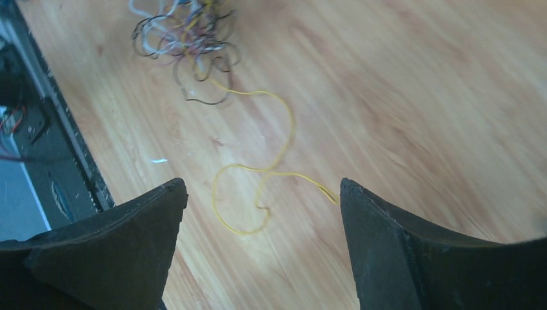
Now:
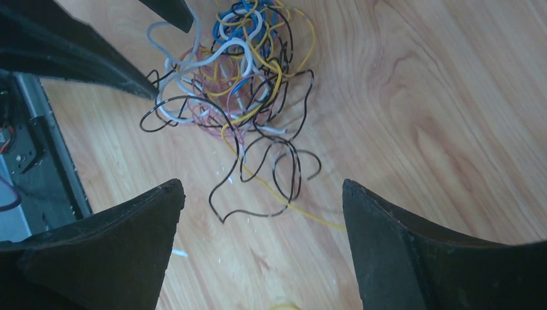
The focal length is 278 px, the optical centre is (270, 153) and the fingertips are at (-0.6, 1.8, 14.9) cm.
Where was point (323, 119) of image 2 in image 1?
[239, 28]
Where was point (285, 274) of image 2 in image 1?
[233, 144]
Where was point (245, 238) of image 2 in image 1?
[205, 130]
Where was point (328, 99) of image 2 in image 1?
[241, 17]
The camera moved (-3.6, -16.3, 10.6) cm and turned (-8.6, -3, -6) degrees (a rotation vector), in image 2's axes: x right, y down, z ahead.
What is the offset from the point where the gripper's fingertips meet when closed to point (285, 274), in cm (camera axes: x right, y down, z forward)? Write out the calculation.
Same point in image 1: (233, 144)
Lens distortion: small
Corrected for the turn = (233, 144) rotated by (8.6, 3, 6) degrees = (251, 99)
Shift in y = 99 - 274 = -175 px
Pixels from centre = 99 - 153 = -54 px
Depth = (focal length · move down - pixels from centre · move ahead) / shift = (278 · (-16.3) - (-54) · 10.6) / (-175) = (-4531.4 - (-572.4)) / (-175) = -3959 / (-175) = 22.6 cm
Right of the camera = (x - centre x) · depth / focal length = (285 - 270) · 22.6 / 278 = 1.2 cm
Down from the camera = (y - centre y) · depth / focal length = (274 - 153) · 22.6 / 278 = 9.8 cm
From the fingertips = (right, down, depth) - fingertips = (1.2, 9.8, 22.6) - (-0.6, 1.8, 14.9) = (1.8, 8.0, 7.7) cm
Is that point where the fingertips would close? no
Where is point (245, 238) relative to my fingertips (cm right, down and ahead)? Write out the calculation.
Same point in image 1: (205, 130)
Lens distortion: small
Corrected for the turn = (205, 130) rotated by (8.6, 3, 6) degrees = (224, 82)
Shift in y = 82 - 238 = -156 px
Pixels from centre = 82 - 153 = -71 px
Depth = (focal length · move down - pixels from centre · move ahead) / shift = (278 · (-16.3) - (-71) · 10.6) / (-156) = (-4531.4 - (-752.6)) / (-156) = -3778.8 / (-156) = 24.2 cm
Right of the camera = (x - centre x) · depth / focal length = (245 - 270) · 24.2 / 278 = -2.2 cm
Down from the camera = (y - centre y) · depth / focal length = (238 - 153) · 24.2 / 278 = 7.4 cm
From the fingertips = (right, down, depth) - fingertips = (-2.2, 7.4, 24.2) - (-0.6, 1.8, 14.9) = (-1.6, 5.6, 9.3) cm
Is that point where the fingertips would close? no
